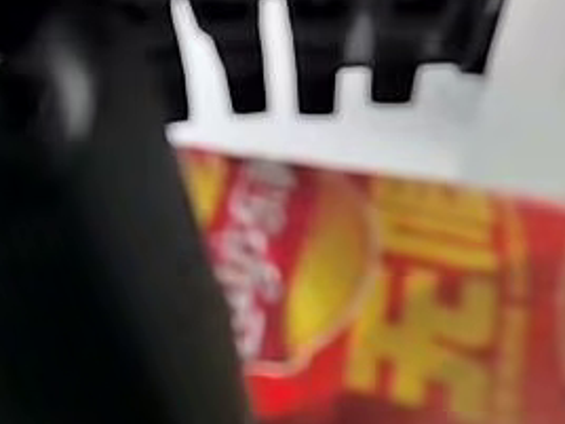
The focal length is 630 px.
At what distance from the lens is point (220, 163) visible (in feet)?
0.408

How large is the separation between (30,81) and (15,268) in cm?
1.8

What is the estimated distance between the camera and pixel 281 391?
12.1 centimetres

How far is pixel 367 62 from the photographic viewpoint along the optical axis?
0.483ft

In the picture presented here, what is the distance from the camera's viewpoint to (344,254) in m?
0.118

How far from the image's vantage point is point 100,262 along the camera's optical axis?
0.065m

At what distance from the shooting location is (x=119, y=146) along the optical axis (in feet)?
0.205

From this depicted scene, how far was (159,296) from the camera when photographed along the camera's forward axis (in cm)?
7.2

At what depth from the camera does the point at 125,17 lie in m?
0.064

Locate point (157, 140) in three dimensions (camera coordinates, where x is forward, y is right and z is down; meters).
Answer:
(0.068, -0.013, -0.008)

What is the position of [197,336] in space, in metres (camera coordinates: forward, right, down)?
(0.077, -0.010, 0.014)

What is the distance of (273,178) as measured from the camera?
0.123m

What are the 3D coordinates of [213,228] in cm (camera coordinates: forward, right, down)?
(12.3, -1.3, 0.3)
